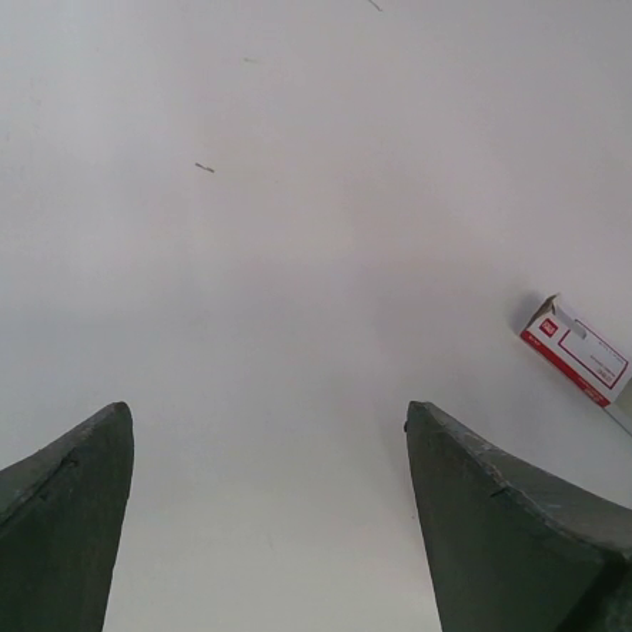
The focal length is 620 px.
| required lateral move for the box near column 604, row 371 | right |
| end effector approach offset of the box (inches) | 5.7 |
